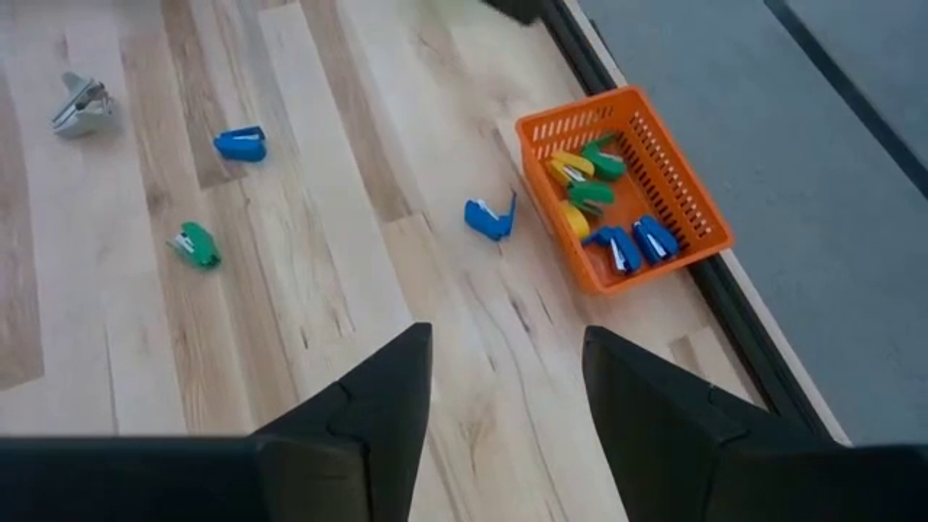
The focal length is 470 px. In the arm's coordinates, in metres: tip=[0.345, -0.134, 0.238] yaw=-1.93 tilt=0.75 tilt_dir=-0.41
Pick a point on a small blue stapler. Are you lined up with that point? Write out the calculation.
Small blue stapler: at (239, 144)
Going straight down, the gripper lands at: (461, 421)
Offset right in the image ≈ -0.190 m
Offset up in the image ≈ 0.218 m
Image right, in the arm's axes = (cos(yaw), sin(yaw)) = (cos(-1.93), sin(-1.93)) = (-0.352, -0.936)
Image up, in the arm's axes = (-sin(yaw), cos(yaw)) = (0.936, -0.352)
Move = offset right × image right + offset up × image up = -0.190 × (-0.352, -0.936) + 0.218 × (0.936, -0.352) = (0.271, 0.101) m
Goal = tip + move = (0.345, -0.134) + (0.271, 0.101) = (0.616, -0.033) m
Distance to move = √(0.271² + 0.101²) = 0.289 m
Lined up (within 0.02 m)? 0.289 ≥ 0.02, so no
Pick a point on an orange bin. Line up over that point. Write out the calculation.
Orange bin: at (659, 189)
Going straight down, the gripper lands at: (461, 421)
Offset right in the image ≈ 0.161 m
Offset up in the image ≈ 0.182 m
Image right, in the arm's axes = (cos(yaw), sin(yaw)) = (cos(-1.93), sin(-1.93)) = (-0.352, -0.936)
Image up, in the arm's axes = (-sin(yaw), cos(yaw)) = (0.936, -0.352)
Move = offset right × image right + offset up × image up = 0.161 × (-0.352, -0.936) + 0.182 × (0.936, -0.352) = (0.114, -0.215) m
Goal = tip + move = (0.345, -0.134) + (0.114, -0.215) = (0.459, -0.349) m
Distance to move = √(0.114² + (-0.215)²) = 0.243 m
Lined up already (within 0.02 m)? 0.243 ≥ 0.02, so no
